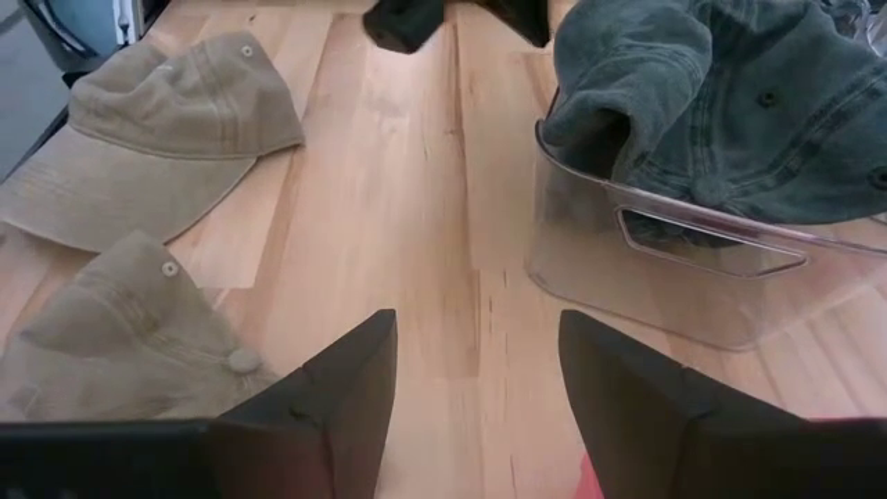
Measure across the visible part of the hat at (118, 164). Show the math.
Actual size ≈ 19.5 cm
Edges: (30, 231), (265, 55)
Size in pixels = √((265 − 30)² + (231 − 55)²) = 294 px
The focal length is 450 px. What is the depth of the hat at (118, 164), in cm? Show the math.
Depth = focal length × actual size / size in pixels = 450 × 19.5 / 294 = 29.8 cm
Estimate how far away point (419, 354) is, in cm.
25.6
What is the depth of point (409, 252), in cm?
30.0
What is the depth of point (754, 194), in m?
0.229
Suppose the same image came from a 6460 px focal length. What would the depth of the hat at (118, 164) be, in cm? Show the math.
Depth = focal length × actual size / size in pixels = 6460 × 19.5 / 294 = 428.5 cm
